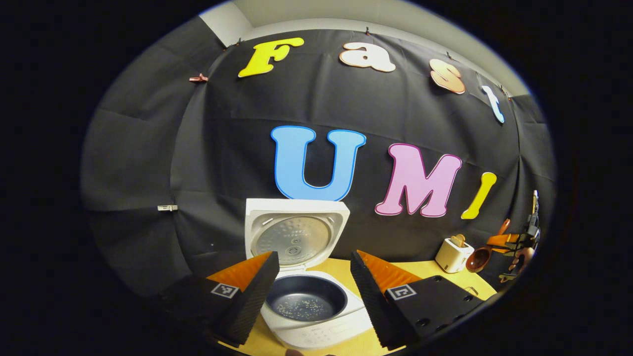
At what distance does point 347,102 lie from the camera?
0.520 m

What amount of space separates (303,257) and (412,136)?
1.959 ft

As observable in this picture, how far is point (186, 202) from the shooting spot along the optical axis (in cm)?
55.4

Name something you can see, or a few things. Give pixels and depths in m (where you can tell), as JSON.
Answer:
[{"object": "white chopstick holder", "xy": [452, 255]}, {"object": "wooden spoon", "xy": [478, 259]}, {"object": "white rice cooker", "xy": [317, 332]}, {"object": "dark pot", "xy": [305, 300], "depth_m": 0.344}]

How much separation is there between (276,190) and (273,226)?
314 millimetres

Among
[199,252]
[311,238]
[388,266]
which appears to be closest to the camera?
[388,266]

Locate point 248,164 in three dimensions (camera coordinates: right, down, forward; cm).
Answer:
(-27.7, -6.2, 60.7)

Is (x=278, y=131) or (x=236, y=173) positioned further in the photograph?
(x=236, y=173)

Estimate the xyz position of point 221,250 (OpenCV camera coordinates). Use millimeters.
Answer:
(-514, 442, 660)

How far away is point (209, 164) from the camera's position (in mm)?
627

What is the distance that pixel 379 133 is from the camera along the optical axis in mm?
519

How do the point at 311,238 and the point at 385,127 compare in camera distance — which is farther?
the point at 385,127

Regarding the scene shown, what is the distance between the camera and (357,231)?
0.604 m

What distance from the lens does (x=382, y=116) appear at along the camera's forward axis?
509 mm

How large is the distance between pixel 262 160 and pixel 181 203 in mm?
466

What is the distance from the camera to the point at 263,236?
30.7cm

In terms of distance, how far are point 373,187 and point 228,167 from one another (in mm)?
604

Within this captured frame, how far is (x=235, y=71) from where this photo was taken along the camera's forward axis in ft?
1.803
